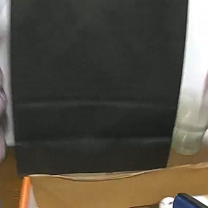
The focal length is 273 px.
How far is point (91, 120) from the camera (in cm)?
42.7
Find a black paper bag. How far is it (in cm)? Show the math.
Pixel: (99, 67)
Opposite edges: (10, 70), (181, 73)
Size in pixels = sqrt((181 - 10)^2 + (73 - 70)^2) = 171 px
Physical size ≈ 25.7 cm
Depth = focal length * physical size / size in pixels = 273 * 25.7 / 171 = 41.0 cm
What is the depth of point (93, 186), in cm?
35.7
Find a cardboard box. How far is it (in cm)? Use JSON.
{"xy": [125, 187], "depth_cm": 36.1}
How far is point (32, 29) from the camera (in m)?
0.36
